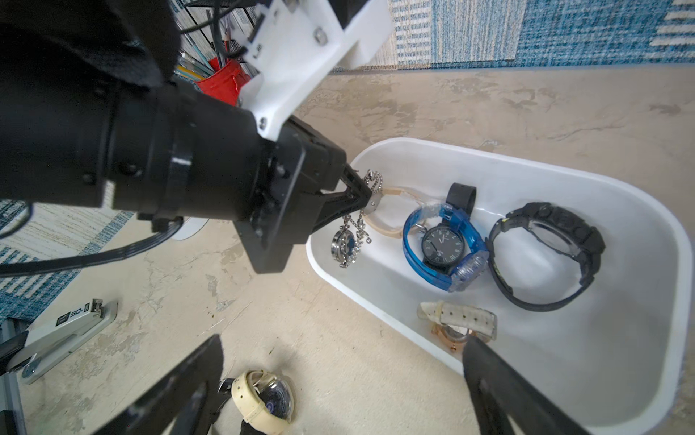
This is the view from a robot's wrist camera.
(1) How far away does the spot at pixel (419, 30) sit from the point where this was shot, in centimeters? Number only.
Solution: 42.9
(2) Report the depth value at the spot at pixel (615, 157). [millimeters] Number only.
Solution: 251
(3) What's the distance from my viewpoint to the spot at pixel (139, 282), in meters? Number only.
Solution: 0.391
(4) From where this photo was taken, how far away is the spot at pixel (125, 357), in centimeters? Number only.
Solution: 32.2
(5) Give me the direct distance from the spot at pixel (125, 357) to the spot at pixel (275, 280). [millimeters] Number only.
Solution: 226
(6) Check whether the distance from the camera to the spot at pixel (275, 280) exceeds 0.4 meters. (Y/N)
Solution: N
